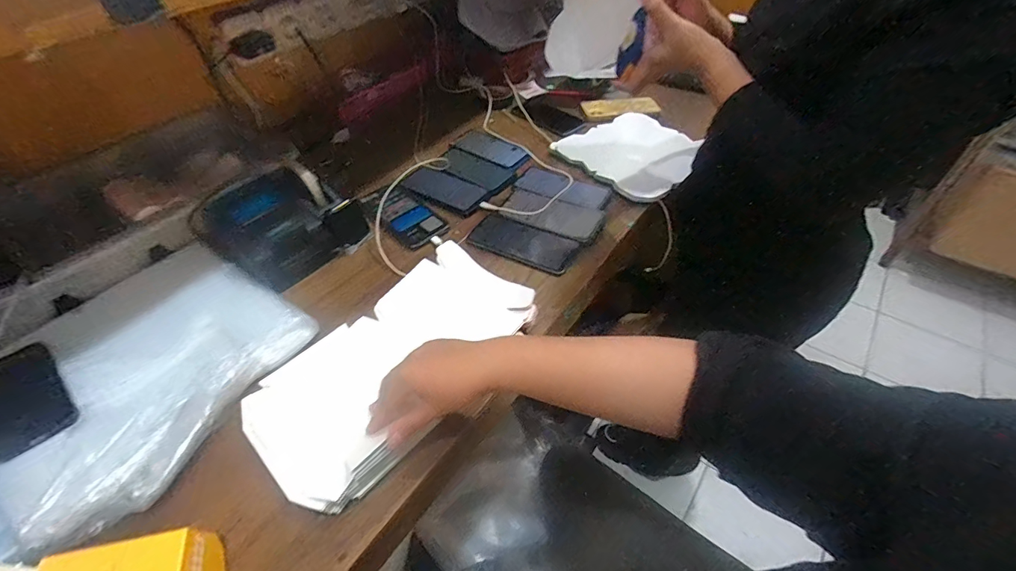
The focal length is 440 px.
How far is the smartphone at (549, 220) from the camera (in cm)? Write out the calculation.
Edge pixels: (504, 204), (601, 228)
Real size parallel to the image plane ≈ 16.2 cm
Size in the image = √((601 − 504)² + (228 − 204)²) = 100 px
Distance from the camera = focal length × real size ÷ size in the image = 440 × 16.2 ÷ 100 = 71.3 cm
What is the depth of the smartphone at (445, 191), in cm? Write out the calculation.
Edge pixels: (406, 177), (478, 208)
Real size parallel to the image plane ≈ 13.7 cm
Size in the image = √((478 − 406)² + (208 − 177)²) = 78 px
Distance from the camera = focal length × real size ÷ size in the image = 440 × 13.7 ÷ 78 = 77.3 cm
